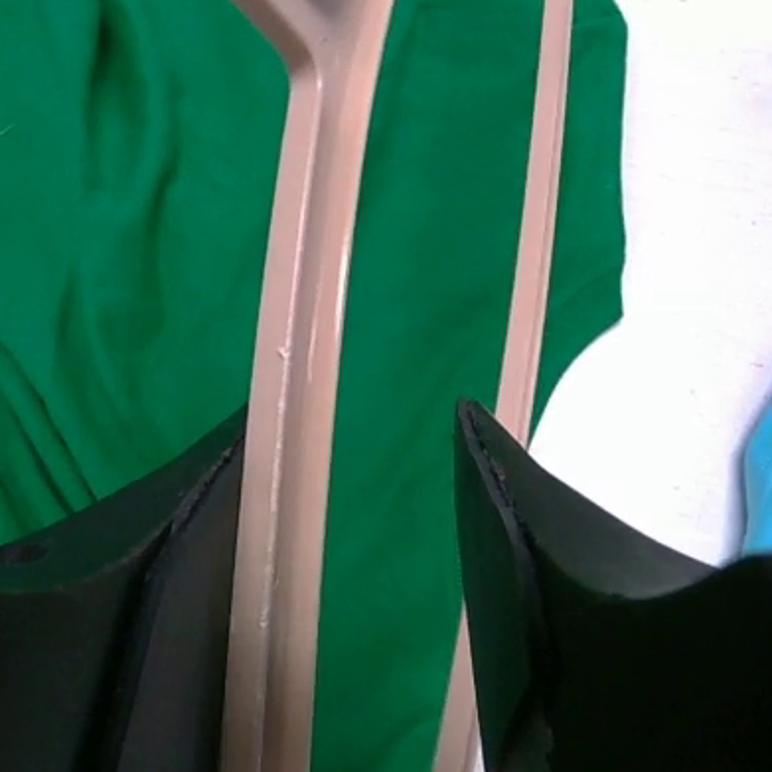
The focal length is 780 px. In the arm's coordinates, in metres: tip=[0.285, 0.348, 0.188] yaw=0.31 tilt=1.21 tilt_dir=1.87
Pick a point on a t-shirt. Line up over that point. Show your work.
T-shirt: pixel (24, 162)
Spot straight below the gripper: (372, 509)
Offset right in the picture ≈ -0.153 m
Offset up in the picture ≈ 0.143 m
Picture right, in the arm's axes = (cos(yaw), sin(yaw)) = (cos(0.31), sin(0.31)) = (0.952, 0.305)
Picture up, in the arm's axes = (-sin(yaw), cos(yaw)) = (-0.305, 0.952)
Move = offset right * picture right + offset up * picture up = -0.153 * (0.952, 0.305) + 0.143 * (-0.305, 0.952) = (-0.189, 0.089) m
New position = tip + move = (0.285, 0.348) + (-0.189, 0.089) = (0.096, 0.437) m
Distance to move = sqrt((-0.189)^2 + 0.089^2) = 0.209 m
Already lined up (within 0.02 m)? 0.209 >= 0.02, so no
